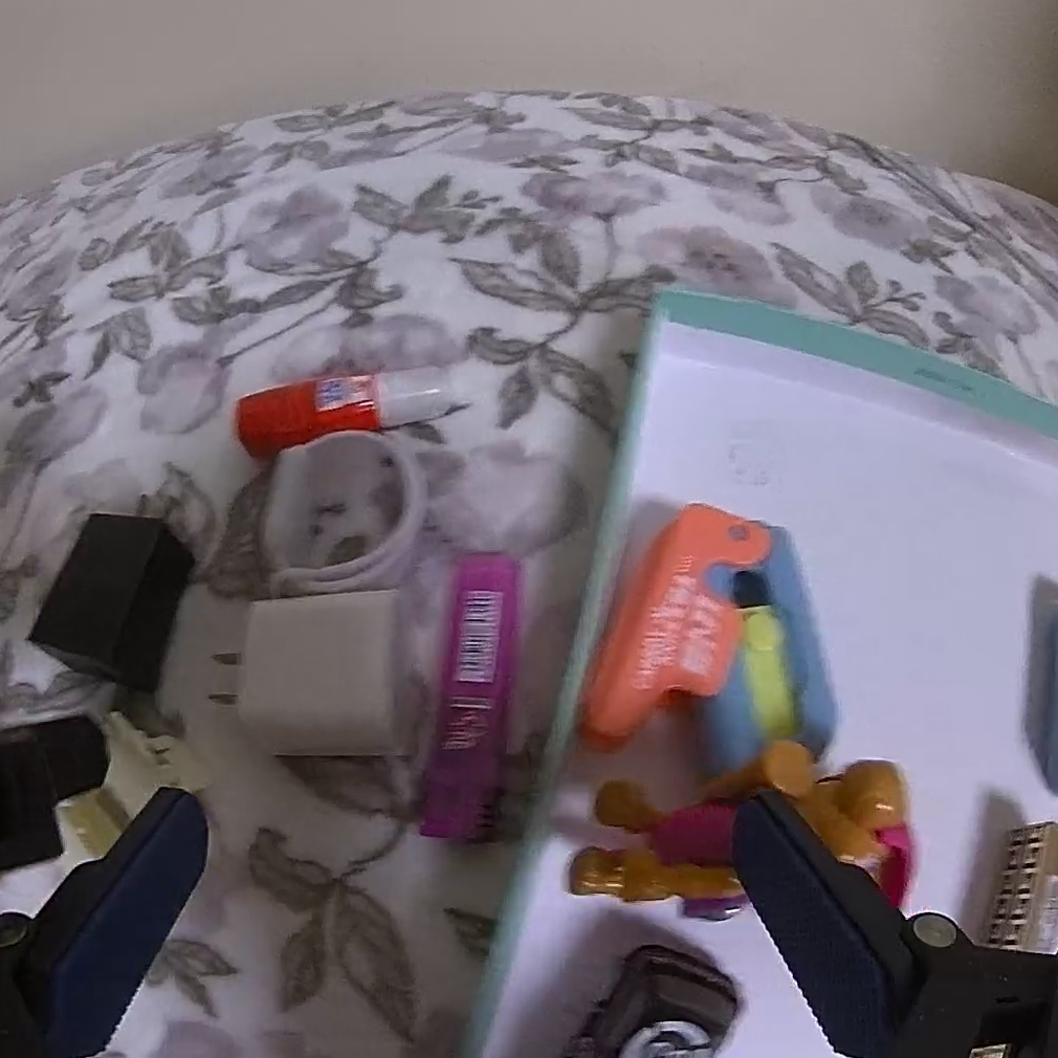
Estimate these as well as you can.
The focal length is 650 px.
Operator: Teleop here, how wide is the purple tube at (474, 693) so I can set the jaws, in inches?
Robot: 0.8 inches
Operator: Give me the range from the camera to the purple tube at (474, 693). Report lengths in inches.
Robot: 6.6 inches
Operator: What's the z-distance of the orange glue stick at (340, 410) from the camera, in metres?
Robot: 0.207 metres
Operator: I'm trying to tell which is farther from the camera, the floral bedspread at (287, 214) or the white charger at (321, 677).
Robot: the floral bedspread
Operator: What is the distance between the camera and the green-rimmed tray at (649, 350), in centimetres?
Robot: 18.4 centimetres
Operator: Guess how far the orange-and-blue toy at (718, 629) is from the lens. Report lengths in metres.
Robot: 0.152 metres
